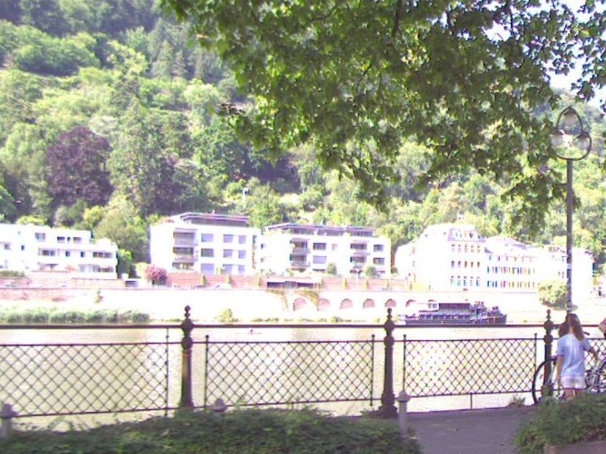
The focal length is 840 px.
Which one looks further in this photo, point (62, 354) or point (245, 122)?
point (245, 122)

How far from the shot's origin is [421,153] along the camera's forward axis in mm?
13902

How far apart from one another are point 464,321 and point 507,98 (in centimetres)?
389

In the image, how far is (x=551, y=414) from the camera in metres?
6.68

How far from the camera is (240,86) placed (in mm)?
12292

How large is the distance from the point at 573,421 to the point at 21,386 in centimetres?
550

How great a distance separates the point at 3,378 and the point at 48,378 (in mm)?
445

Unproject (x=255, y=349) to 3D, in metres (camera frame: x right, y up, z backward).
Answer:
(-0.52, -1.35, -9.74)

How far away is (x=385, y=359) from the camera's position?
10.4 m

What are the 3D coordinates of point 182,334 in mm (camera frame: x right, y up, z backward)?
(-1295, -1146, -9533)

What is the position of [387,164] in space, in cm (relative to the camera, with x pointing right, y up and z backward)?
(165, 113, -1599)

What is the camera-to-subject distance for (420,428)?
9.19m

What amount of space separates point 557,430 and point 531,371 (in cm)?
452

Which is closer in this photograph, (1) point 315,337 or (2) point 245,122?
(1) point 315,337

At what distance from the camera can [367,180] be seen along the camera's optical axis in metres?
15.8

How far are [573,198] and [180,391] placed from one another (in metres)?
7.28

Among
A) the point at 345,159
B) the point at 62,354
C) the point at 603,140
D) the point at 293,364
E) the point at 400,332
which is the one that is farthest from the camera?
the point at 345,159

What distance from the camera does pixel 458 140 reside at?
12806mm

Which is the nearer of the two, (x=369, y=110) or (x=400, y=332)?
(x=400, y=332)

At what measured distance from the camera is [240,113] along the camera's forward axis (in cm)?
1192

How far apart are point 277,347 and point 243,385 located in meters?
0.58

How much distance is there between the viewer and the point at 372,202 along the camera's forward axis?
16.0 meters

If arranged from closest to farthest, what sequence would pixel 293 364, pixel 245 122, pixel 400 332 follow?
pixel 293 364 → pixel 400 332 → pixel 245 122
